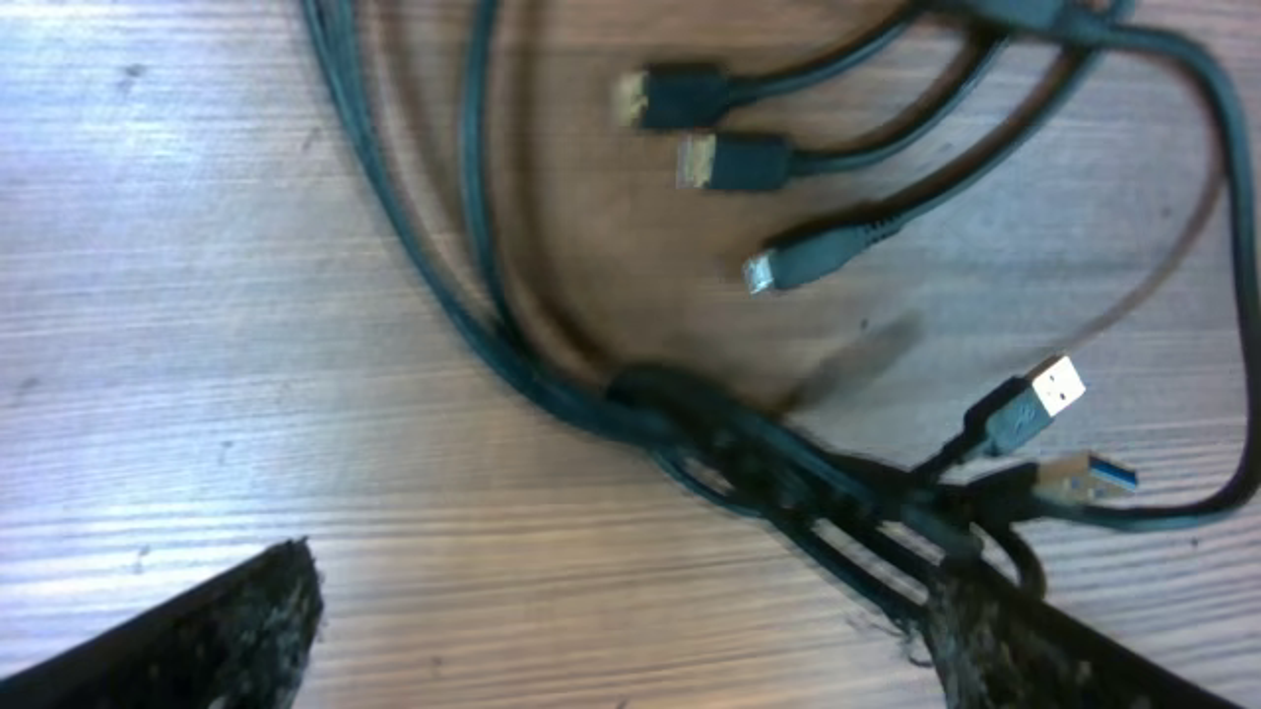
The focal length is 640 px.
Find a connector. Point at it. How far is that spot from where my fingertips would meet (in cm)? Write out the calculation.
Where the fingertips would meet: at (625, 582), depth ≈ 9.5 cm
Connector: at (672, 97), depth ≈ 15.1 cm
Ahead = object depth − fingertip depth = 15.1 − 9.5 = 5.6 cm
Right of the fingertips ≈ 1.1 cm
Down from the fingertips ≈ -9.5 cm
Total distance = √(ahead² + right² + down²) = √(5.6² + 1.1² + (-9.5)²) = 11.1 cm
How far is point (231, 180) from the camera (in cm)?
14.9
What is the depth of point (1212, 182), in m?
0.198
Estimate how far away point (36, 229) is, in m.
0.146
